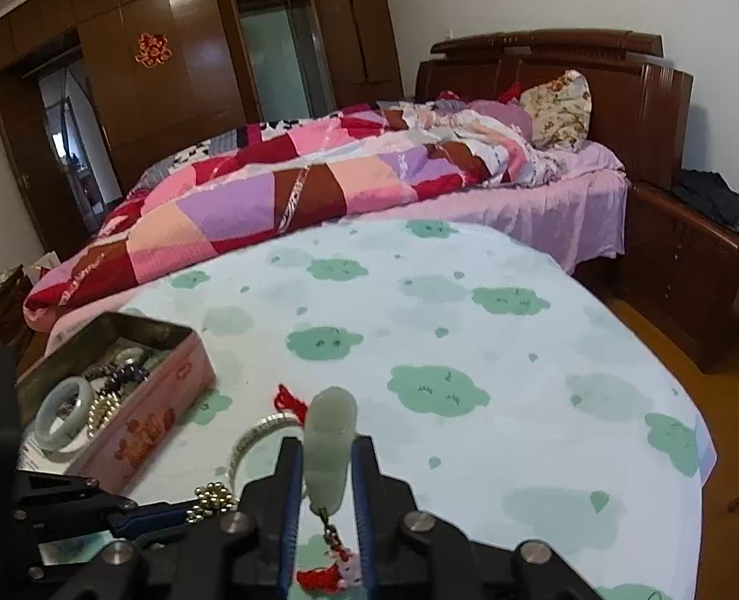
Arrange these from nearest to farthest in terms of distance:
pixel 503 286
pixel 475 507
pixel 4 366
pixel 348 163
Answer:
pixel 4 366, pixel 475 507, pixel 503 286, pixel 348 163

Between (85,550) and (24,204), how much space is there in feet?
11.902

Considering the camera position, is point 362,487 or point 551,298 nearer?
point 362,487

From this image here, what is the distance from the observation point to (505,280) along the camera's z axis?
35.3 centimetres

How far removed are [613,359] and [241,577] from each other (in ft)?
0.932

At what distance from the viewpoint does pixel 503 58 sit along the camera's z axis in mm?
1726

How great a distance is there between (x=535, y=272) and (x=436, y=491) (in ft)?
0.812

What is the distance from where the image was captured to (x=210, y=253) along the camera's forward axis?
2.834 ft

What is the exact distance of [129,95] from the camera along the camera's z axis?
7.897 feet

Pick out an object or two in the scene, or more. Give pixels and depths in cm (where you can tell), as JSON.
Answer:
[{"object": "patchwork quilt", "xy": [333, 186], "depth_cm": 96.8}, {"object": "wooden nightstand", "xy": [698, 262]}, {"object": "pale jade pendant", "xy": [330, 438], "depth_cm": 11.6}]

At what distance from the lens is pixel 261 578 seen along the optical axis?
0.189 ft

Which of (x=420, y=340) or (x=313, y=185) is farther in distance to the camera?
(x=313, y=185)

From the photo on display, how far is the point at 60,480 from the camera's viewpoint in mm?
136

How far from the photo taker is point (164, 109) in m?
2.598

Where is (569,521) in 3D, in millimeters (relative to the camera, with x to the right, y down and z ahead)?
(108, 108, 156)

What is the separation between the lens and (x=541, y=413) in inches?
8.74

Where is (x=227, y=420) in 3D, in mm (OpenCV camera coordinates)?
(-101, 86, 254)

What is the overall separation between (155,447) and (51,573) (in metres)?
0.156
